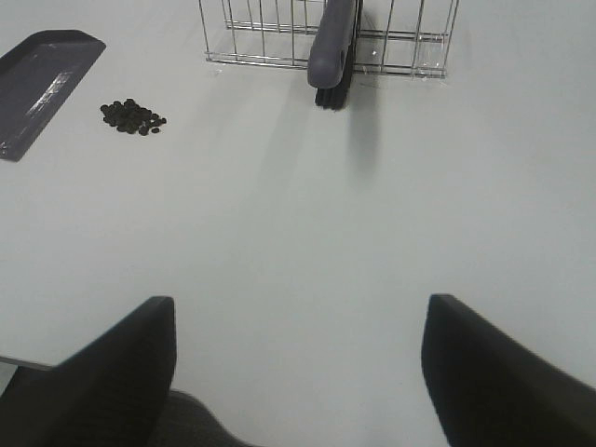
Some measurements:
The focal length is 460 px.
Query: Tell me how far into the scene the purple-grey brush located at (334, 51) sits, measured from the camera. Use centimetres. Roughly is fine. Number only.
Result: 36
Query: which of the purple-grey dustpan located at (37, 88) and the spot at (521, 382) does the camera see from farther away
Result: purple-grey dustpan located at (37, 88)
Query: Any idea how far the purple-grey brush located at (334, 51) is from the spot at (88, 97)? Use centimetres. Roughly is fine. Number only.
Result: 33
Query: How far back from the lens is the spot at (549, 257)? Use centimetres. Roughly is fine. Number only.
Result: 40
